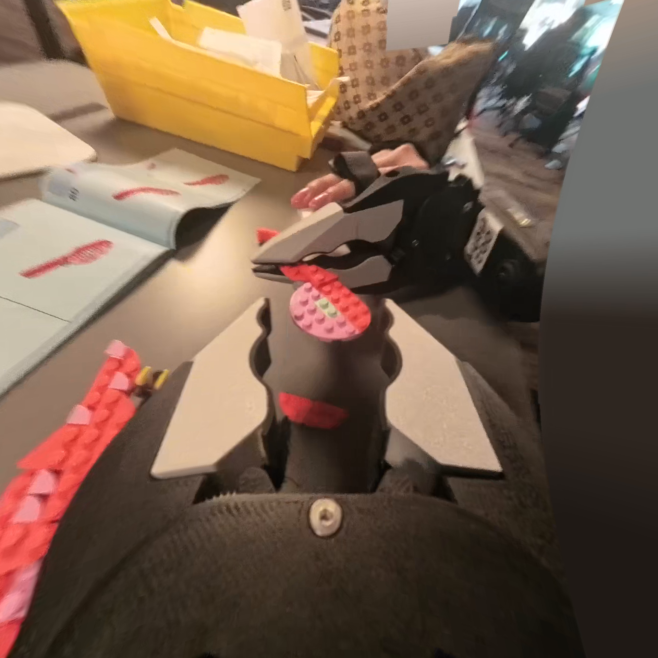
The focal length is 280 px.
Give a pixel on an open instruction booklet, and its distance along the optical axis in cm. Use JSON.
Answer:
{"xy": [89, 249], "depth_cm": 22.1}

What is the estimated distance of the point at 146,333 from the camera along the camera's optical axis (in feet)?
0.638

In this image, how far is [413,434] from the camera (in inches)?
2.72

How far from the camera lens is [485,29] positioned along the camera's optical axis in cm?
164.0

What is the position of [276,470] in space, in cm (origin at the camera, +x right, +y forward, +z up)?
(-3.0, 15.8, -8.1)

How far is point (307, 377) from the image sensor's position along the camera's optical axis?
0.653ft

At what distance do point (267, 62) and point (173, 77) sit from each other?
0.122 meters

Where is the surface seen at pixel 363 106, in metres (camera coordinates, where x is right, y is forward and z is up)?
(0.061, 0.484, 0.391)

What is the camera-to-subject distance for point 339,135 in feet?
1.648

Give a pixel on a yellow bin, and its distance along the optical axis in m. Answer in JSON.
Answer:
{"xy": [213, 82], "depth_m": 0.324}

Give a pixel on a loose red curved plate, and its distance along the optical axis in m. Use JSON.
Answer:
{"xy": [309, 409], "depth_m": 0.182}

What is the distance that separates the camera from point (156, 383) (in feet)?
0.443

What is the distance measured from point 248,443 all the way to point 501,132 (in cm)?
539.3

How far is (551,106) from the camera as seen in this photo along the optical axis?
3.229 meters

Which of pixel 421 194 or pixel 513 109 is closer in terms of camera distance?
pixel 421 194

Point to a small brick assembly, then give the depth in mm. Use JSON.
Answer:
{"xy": [329, 313], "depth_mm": 145}

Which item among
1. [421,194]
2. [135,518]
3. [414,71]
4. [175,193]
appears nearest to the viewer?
[135,518]

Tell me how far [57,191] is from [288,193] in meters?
0.225

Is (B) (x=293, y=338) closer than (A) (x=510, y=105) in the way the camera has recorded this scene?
Yes

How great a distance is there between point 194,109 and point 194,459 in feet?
1.474

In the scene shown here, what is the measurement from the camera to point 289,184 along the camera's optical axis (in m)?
0.372
